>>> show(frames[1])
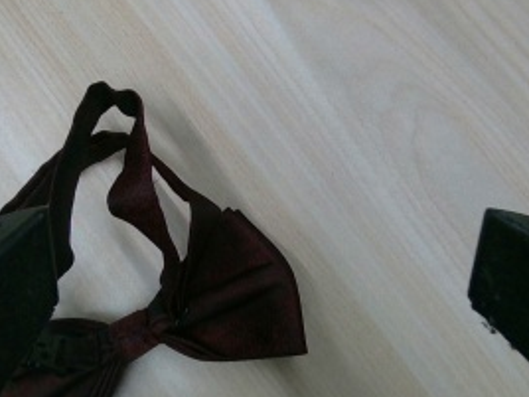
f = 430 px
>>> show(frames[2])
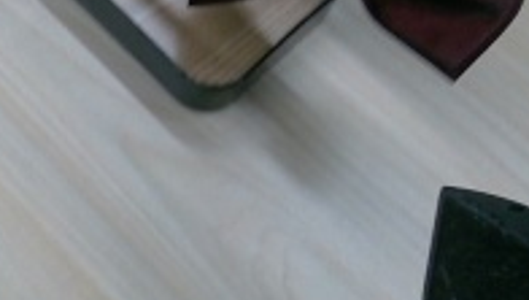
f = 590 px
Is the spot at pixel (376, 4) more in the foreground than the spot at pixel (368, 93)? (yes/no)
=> yes
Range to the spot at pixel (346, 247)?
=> ~26.8cm
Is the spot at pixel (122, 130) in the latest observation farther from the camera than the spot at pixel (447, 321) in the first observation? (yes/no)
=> yes
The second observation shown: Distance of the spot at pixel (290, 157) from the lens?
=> ~27.5cm
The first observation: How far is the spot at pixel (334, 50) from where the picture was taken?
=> ~18.2cm
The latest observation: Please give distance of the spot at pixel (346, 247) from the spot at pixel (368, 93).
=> ~7.5cm
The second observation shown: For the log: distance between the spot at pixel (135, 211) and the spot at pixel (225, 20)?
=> ~9.9cm
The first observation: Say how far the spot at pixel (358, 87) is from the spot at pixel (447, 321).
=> ~9.9cm
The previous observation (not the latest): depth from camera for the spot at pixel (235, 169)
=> ~17.4cm
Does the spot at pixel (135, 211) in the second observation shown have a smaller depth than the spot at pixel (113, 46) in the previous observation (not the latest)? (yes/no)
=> no
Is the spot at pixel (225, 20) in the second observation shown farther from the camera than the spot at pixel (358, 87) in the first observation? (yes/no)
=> yes
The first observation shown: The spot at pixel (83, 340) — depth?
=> ~15.7cm
